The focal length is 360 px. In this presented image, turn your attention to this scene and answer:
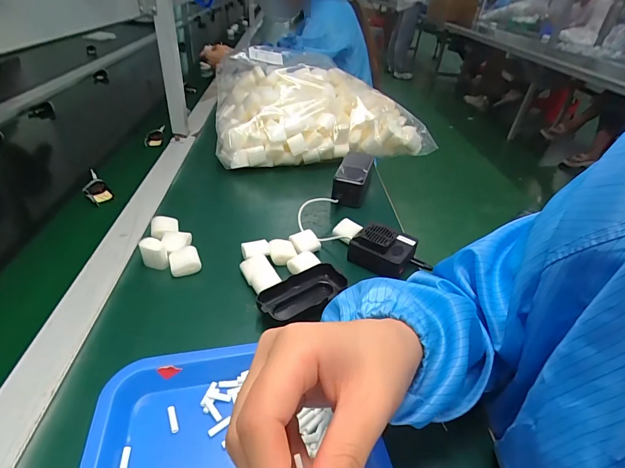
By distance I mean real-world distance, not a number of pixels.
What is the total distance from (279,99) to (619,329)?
0.664m

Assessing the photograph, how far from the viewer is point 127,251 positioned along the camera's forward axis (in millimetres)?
515

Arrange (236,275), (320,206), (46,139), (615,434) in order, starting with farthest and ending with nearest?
(46,139) > (320,206) > (236,275) > (615,434)

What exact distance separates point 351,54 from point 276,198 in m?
0.811

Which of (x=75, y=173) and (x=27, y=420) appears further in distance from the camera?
(x=75, y=173)

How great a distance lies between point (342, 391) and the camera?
155 mm

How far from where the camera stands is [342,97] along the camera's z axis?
2.582 ft

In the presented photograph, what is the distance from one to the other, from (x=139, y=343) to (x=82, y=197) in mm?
342

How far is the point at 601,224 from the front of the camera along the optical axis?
21.3cm

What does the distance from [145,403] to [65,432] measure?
6.7 centimetres

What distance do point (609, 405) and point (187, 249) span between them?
0.434 metres

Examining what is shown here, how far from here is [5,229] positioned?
39.99 inches

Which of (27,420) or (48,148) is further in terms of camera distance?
(48,148)

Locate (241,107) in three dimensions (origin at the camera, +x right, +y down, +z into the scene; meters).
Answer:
(-0.145, -0.258, 0.732)

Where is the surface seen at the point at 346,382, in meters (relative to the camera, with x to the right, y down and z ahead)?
(0.015, 0.065, 0.157)

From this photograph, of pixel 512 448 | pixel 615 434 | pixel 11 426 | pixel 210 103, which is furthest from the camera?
pixel 210 103

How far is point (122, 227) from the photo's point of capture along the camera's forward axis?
1.713ft

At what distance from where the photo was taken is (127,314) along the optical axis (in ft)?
1.349

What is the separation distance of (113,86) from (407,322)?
1497mm

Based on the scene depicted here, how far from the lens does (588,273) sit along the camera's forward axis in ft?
0.727

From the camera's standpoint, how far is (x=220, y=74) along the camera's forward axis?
1093 millimetres

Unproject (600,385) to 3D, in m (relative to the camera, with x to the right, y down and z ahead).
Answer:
(0.161, 0.085, 0.201)
